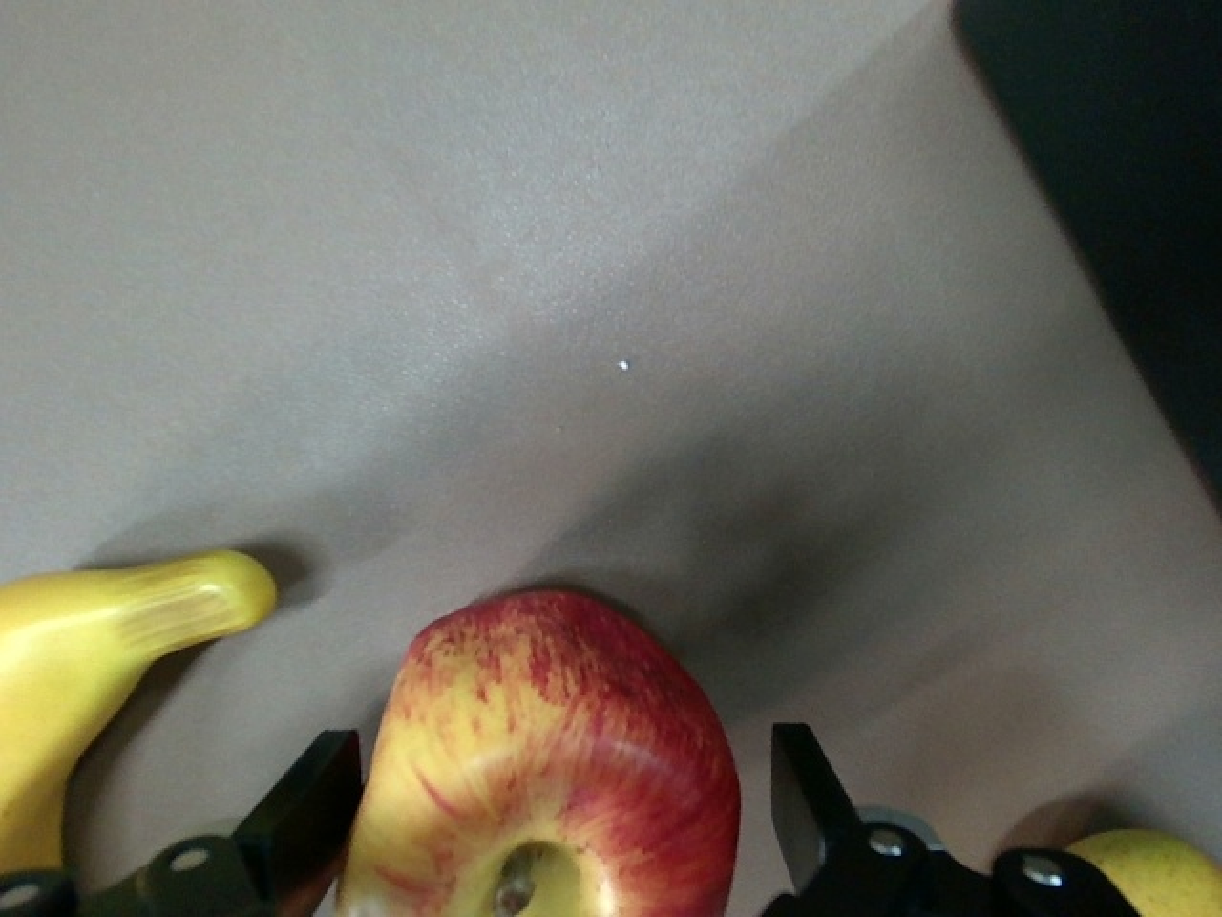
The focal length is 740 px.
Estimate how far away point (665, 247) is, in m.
0.158
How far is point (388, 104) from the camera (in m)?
0.153
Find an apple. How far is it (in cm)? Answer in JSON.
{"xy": [554, 778], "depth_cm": 10.9}
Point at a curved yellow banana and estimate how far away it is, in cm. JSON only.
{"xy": [83, 631], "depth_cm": 13.9}
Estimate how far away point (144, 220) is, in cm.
15.6
